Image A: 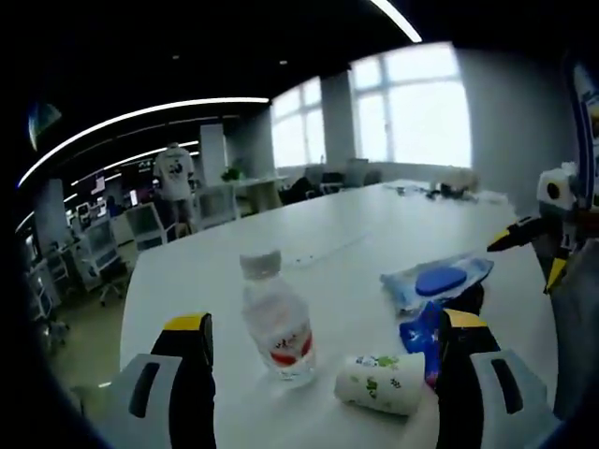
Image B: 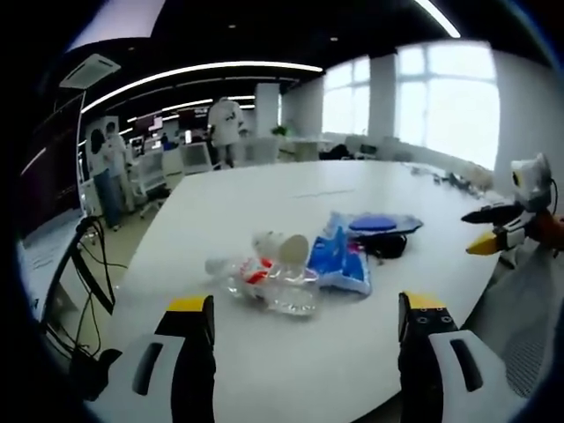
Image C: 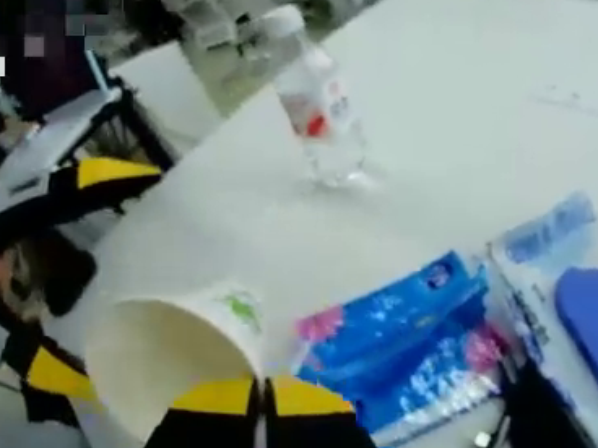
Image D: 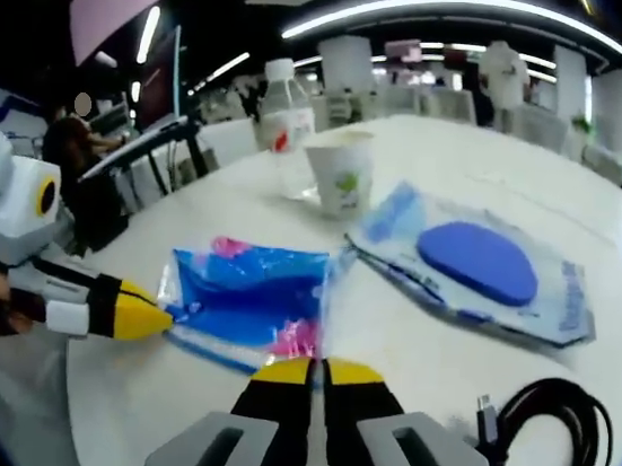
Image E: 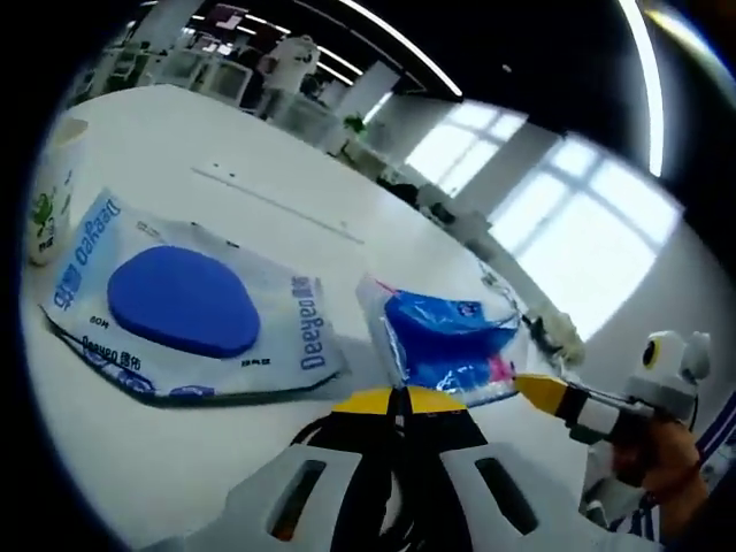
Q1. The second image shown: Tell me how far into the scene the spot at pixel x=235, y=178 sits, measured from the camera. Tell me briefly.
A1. Its depth is about 0.84 metres.

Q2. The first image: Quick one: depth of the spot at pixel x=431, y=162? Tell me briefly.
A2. It's 2.10 metres away.

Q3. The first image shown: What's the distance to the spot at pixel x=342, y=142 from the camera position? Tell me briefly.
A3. That's 3.00 metres.

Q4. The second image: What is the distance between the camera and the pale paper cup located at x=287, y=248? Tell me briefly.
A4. Roughly 0.28 metres from the viewpoint.

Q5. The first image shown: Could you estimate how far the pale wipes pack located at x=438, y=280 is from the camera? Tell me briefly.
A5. Around 0.31 metres.

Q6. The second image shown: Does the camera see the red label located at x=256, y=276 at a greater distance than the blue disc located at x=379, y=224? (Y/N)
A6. N

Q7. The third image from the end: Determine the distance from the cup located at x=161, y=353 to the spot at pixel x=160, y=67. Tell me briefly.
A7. Straight line: 1.90 metres.

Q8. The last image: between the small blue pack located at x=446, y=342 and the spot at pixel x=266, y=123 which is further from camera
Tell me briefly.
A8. My answer is the spot at pixel x=266, y=123.

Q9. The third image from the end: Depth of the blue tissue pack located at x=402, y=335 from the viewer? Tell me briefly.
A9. Its depth is about 0.20 metres.

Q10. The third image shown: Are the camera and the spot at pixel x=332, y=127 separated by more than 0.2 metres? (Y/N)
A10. Y

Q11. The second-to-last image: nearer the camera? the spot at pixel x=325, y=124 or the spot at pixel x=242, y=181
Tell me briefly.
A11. The spot at pixel x=242, y=181, by the look of it.

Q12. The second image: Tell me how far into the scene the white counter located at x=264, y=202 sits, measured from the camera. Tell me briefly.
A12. 0.58 metres or so.

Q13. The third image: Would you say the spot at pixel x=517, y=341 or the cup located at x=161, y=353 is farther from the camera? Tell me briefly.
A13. The spot at pixel x=517, y=341 is farther.

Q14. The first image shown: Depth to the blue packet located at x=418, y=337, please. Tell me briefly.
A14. 0.22 metres.

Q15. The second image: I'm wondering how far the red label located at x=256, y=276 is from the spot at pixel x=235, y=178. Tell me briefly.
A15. About 0.71 metres apart.

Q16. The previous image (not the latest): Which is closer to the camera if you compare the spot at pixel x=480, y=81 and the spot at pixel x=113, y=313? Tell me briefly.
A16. The spot at pixel x=113, y=313.

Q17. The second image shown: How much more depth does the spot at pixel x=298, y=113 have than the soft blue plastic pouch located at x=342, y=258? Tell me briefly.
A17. Approximately 5.12 metres.

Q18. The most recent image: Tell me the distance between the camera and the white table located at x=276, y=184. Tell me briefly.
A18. About 0.33 metres from the camera.

